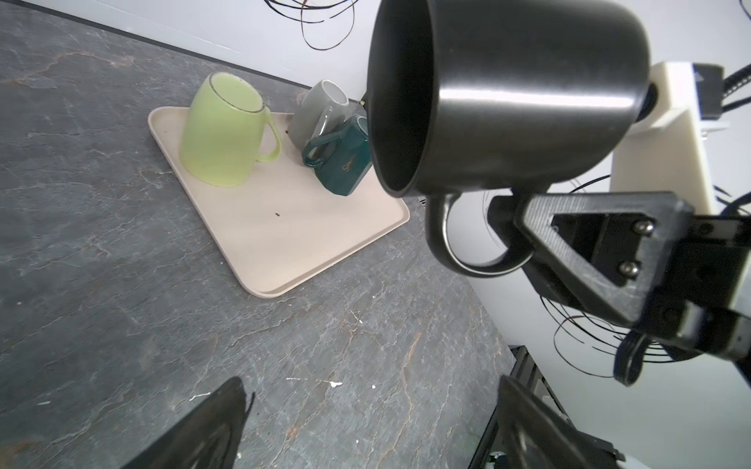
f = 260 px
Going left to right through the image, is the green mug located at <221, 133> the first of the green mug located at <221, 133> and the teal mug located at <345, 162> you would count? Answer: yes
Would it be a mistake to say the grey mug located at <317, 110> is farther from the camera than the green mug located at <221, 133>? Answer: no
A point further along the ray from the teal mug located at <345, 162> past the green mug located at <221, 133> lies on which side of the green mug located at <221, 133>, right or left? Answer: left
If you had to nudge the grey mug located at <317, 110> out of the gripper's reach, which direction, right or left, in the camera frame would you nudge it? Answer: left
